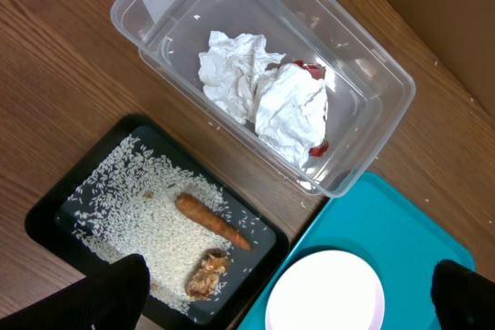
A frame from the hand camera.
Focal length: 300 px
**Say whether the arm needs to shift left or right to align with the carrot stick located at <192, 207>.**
left

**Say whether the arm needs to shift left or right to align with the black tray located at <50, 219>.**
left

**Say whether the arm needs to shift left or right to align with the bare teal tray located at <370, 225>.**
right

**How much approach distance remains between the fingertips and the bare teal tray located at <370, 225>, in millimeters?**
around 315 mm

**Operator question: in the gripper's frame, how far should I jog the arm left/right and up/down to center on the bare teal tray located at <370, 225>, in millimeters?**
right 125 mm, down 221 mm

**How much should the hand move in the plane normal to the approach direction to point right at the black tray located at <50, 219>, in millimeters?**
left 297 mm, down 147 mm

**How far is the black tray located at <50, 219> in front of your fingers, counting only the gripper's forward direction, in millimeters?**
around 226 mm

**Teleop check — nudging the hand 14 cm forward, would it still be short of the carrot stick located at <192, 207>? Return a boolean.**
true

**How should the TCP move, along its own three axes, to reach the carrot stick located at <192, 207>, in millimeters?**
left 129 mm, down 145 mm, forward 250 mm

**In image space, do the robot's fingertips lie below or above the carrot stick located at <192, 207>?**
below

